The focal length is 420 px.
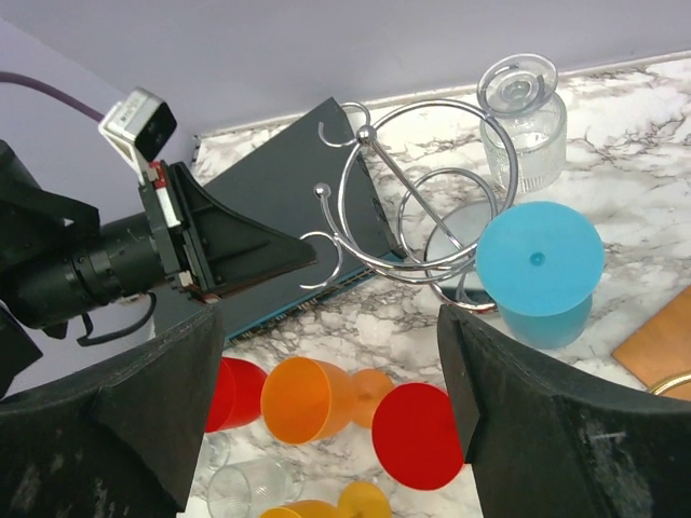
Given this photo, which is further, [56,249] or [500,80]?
[500,80]

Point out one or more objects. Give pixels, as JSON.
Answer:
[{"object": "blue plastic wine glass", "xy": [540, 260]}, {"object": "clear ribbed glass", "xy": [526, 134]}]

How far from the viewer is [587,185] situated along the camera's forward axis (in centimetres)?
49.0

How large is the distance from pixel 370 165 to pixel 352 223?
117 mm

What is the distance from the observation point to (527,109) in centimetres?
30.1

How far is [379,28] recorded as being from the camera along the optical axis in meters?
0.536

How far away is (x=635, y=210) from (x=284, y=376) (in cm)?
42.1

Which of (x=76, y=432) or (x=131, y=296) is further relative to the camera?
(x=131, y=296)

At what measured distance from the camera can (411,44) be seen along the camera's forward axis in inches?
21.80

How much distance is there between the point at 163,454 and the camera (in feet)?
0.328

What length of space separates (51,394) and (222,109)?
31.37 inches

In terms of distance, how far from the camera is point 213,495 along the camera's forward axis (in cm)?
49.5

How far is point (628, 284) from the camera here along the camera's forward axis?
1.461ft

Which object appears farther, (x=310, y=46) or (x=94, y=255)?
(x=310, y=46)

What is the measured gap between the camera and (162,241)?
282 mm

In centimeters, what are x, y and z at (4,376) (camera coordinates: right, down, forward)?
(-21.3, 7.1, 25.9)

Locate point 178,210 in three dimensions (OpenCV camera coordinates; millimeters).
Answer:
(-117, -35, 290)

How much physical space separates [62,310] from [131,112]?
0.148 meters
